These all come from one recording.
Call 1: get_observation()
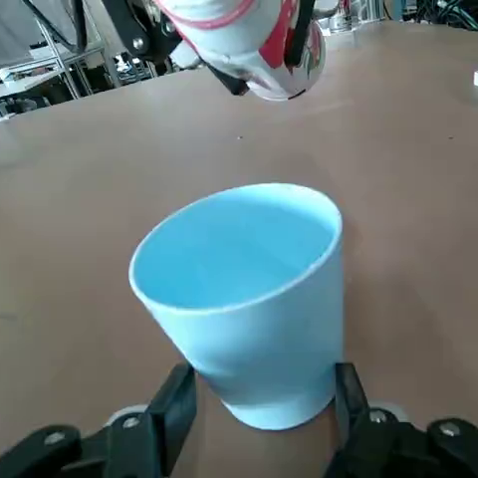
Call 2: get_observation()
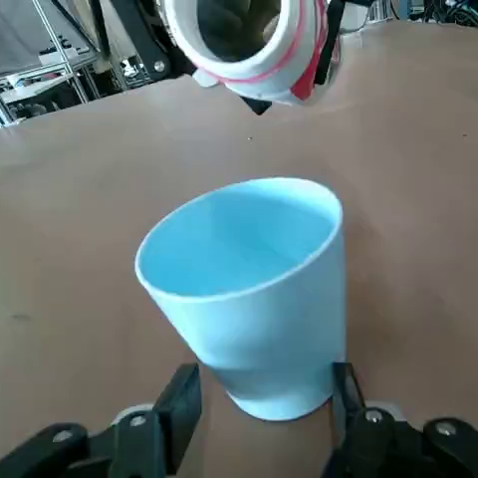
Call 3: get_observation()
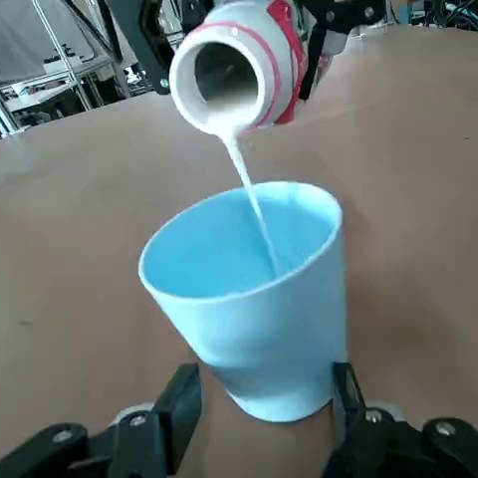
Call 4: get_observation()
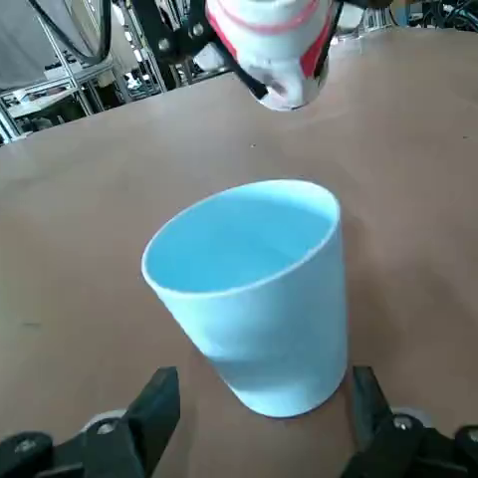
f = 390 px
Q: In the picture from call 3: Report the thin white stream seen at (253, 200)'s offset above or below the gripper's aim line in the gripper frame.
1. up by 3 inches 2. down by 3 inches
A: 1. up by 3 inches
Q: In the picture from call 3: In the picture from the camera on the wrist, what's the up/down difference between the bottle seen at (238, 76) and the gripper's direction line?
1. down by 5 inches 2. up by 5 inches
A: 2. up by 5 inches
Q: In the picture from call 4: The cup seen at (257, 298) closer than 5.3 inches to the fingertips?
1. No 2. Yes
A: 2. Yes
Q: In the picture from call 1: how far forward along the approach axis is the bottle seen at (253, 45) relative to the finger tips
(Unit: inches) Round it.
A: 2 inches.
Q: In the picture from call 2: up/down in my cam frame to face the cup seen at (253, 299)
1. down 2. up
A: 2. up
